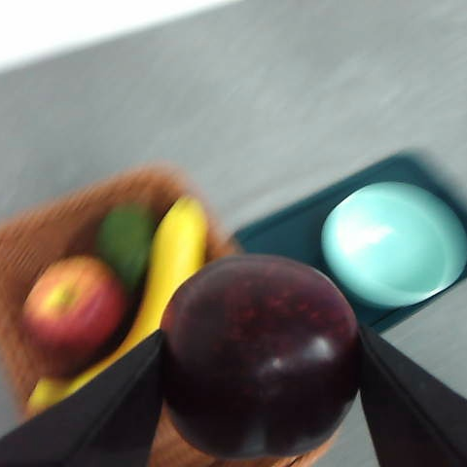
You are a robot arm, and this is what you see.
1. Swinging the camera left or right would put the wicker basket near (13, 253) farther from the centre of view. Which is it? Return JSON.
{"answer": "right"}
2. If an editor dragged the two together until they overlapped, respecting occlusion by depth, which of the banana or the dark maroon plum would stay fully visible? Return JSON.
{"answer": "the dark maroon plum"}
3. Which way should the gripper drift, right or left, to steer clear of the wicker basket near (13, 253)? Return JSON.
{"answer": "right"}
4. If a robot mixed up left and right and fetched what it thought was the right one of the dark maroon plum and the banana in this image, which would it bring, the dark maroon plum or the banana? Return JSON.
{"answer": "the banana"}
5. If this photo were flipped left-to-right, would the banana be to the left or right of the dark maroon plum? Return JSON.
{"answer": "right"}
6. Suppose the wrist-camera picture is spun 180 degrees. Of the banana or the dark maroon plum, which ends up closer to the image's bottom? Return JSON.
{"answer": "the banana"}
